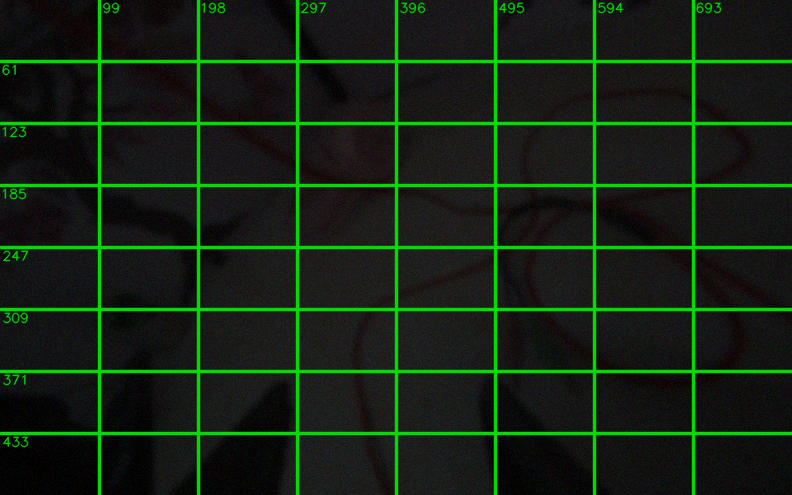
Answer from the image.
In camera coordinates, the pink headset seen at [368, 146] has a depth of 15 in.
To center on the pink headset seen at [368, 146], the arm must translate left.
